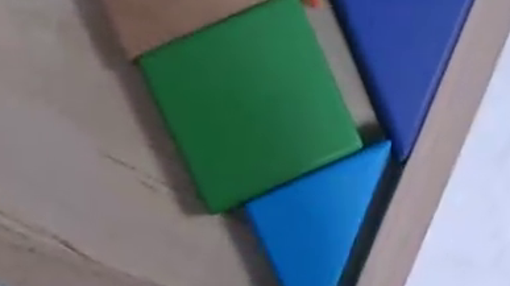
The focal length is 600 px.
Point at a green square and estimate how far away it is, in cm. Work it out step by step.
Position in the image: (247, 95)
Opposite edges: (215, 23), (285, 181)
Span in the image = sqrt((285 - 215)**2 + (181 - 23)**2) = 173 px
Actual span ~ 3.5 cm
Distance from the camera = focal length * actual span / span in the image = 600 * 3.5 / 173 = 12.1 cm
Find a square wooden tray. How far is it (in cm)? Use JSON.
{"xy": [36, 174], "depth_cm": 12.9}
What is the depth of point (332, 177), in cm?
12.6
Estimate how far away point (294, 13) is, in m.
0.121
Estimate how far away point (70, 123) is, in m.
0.128
